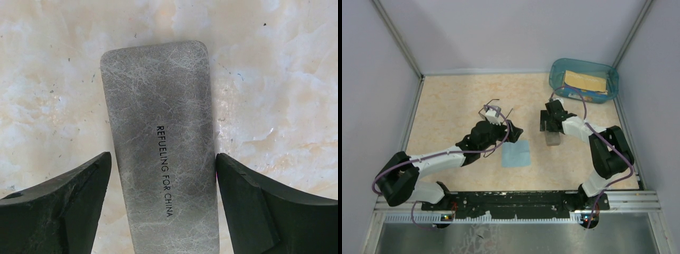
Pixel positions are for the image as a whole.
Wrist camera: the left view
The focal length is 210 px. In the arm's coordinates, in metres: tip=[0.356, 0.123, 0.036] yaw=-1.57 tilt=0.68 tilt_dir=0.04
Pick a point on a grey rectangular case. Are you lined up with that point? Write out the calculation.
Grey rectangular case: pixel (161, 143)
Going straight down, the gripper lands at: (163, 156)
Offset right in the picture ≈ -0.001 m
Offset up in the picture ≈ 0.014 m
Picture right, in the arm's axes = (cos(yaw), sin(yaw)) = (cos(-1.57), sin(-1.57)) = (0.001, -1.000)
Picture up, in the arm's axes = (-sin(yaw), cos(yaw)) = (1.000, 0.001)
Move = offset right × picture right + offset up × picture up = -0.001 × (0.001, -1.000) + 0.014 × (1.000, 0.001) = (0.014, 0.001) m
Goal = tip + move = (0.356, 0.123) + (0.014, 0.001) = (0.370, 0.124) m
Length of the move = √(0.014² + 0.001²) = 0.014 m
Lined up (within 0.02 m)? 0.014 < 0.02, so yes
